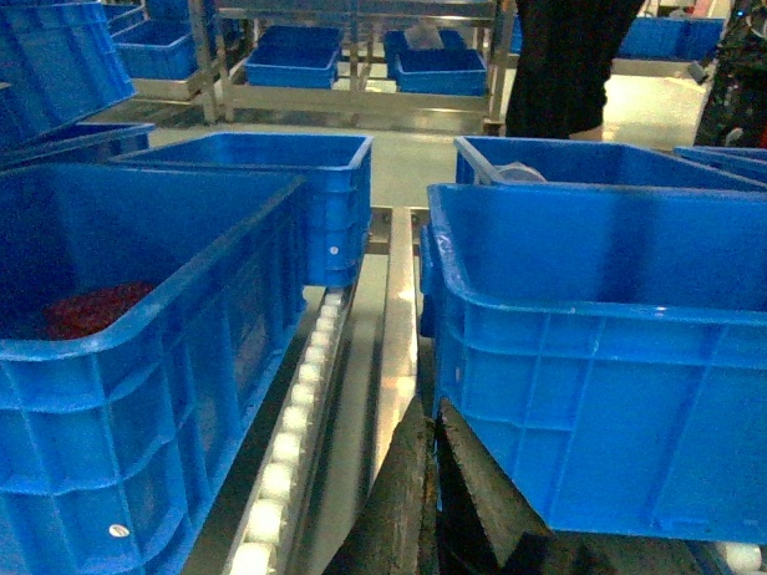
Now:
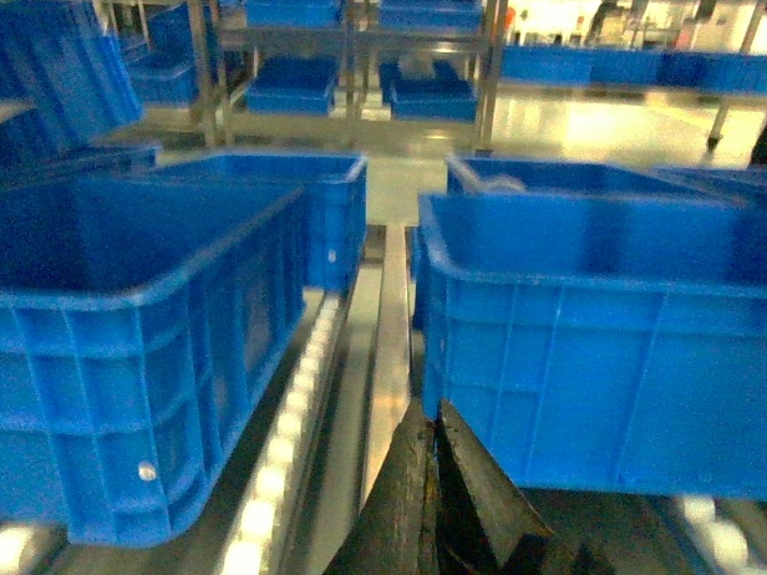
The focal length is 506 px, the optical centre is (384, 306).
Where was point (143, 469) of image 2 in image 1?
[114, 526]
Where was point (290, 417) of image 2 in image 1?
[289, 433]
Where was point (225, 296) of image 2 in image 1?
[211, 315]
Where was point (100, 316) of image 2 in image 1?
[49, 364]
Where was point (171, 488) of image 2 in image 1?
[148, 543]
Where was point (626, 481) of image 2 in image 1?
[663, 524]
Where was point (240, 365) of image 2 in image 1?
[231, 386]
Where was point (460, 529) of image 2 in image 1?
on the gripper
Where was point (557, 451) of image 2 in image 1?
[585, 493]
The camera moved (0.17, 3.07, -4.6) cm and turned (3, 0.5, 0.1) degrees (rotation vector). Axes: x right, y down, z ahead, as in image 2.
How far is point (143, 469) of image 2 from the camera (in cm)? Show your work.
Same point in image 1: (114, 526)
Lens distortion: small
Corrected for the turn = (114, 526) rotated by (-3, -0.5, -0.1) degrees = (102, 560)
Disparity in y = 560 - 469 = 91 px
Pixels from centre = 560 - 306 = 254 px
Depth = (focal length * move down - pixels from centre * move ahead) / disparity = (506 * 3.07 - 254 * (-4.6)) / 91 = (1553.42 - (-1168.4)) / 91 = 2721.82 / 91 = 29.9 cm
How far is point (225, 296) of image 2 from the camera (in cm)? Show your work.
Same point in image 1: (211, 315)
Lens distortion: small
Corrected for the turn = (211, 315) rotated by (-3, -0.5, -0.1) degrees = (206, 342)
Disparity in y = 342 - 296 = 46 px
Pixels from centre = 342 - 306 = 36 px
Depth = (focal length * move down - pixels from centre * move ahead) / disparity = (506 * 3.07 - 36 * (-4.6)) / 46 = (1553.42 - (-165.6)) / 46 = 1719.02 / 46 = 37.4 cm
